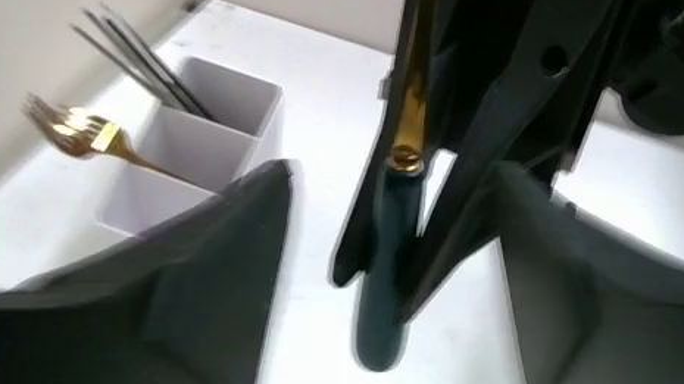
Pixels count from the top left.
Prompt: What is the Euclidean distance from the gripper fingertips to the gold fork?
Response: ~37.1 centimetres.

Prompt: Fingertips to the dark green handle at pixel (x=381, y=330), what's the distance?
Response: ~5.1 centimetres.

